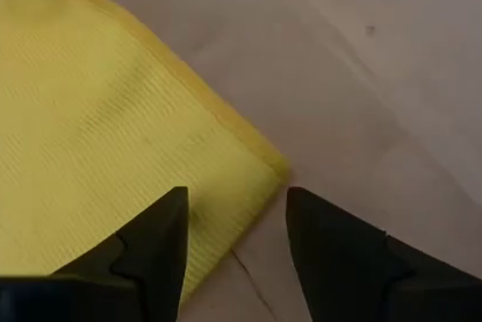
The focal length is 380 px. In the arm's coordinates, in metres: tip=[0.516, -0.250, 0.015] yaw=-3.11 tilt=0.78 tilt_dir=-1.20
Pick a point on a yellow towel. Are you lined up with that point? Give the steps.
Yellow towel: at (28, 117)
Spot straight below the gripper: (249, 211)
Gap right in the image ≈ -0.082 m
Gap up in the image ≈ 0.039 m
Image right, in the arm's axes = (cos(yaw), sin(yaw)) = (cos(-3.11), sin(-3.11)) = (-1.000, -0.032)
Image up, in the arm's axes = (-sin(yaw), cos(yaw)) = (0.032, -1.000)
Move = gap right * image right + gap up * image up = -0.082 * (-1.000, -0.032) + 0.039 * (0.032, -1.000) = (0.083, -0.036) m
New position = tip + move = (0.516, -0.250) + (0.083, -0.036) = (0.599, -0.286) m
Length of the move = sqrt(0.083^2 + (-0.036)^2) = 0.090 m
Lined up (within 0.02 m)? 0.090 >= 0.02, so no
